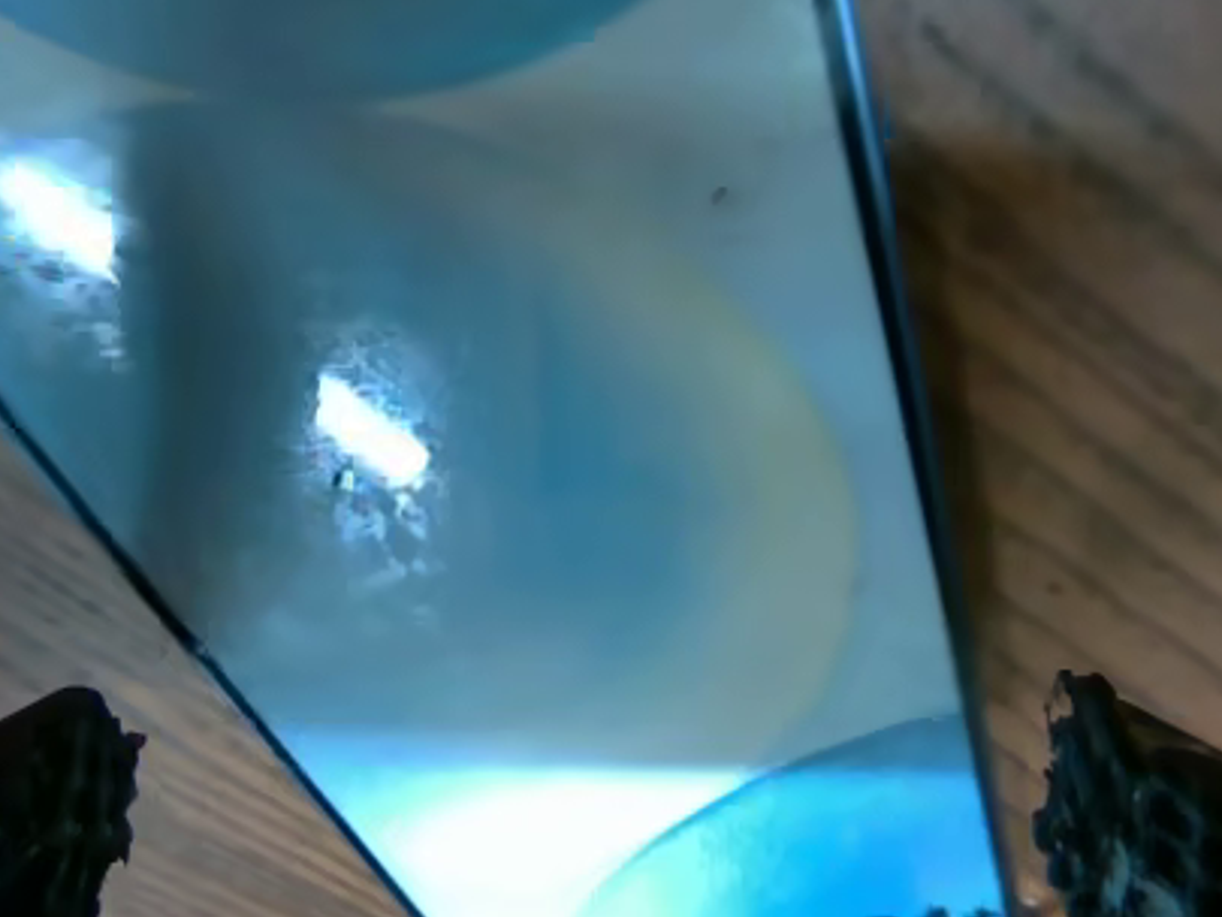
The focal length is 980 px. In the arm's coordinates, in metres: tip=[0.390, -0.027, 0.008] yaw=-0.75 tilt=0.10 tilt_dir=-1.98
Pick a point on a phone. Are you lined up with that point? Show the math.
Phone: pixel (336, 152)
Where the gripper would land: (585, 669)
Gap right in the image ~ -0.019 m
Gap up in the image ~ 0.055 m
Image right, in the arm's axes = (cos(yaw), sin(yaw)) = (cos(-0.75), sin(-0.75)) = (0.732, -0.682)
Image up, in the arm's axes = (-sin(yaw), cos(yaw)) = (0.682, 0.732)
Move = gap right * image right + gap up * image up = -0.019 * (0.732, -0.682) + 0.055 * (0.682, 0.732) = (0.024, 0.053) m
New position = tip + move = (0.390, -0.027) + (0.024, 0.053) = (0.414, 0.026) m
Distance to move = sqrt(0.024**2 + 0.053**2) = 0.058 m
Lined up (within 0.02 m)? 0.058 >= 0.02, so no
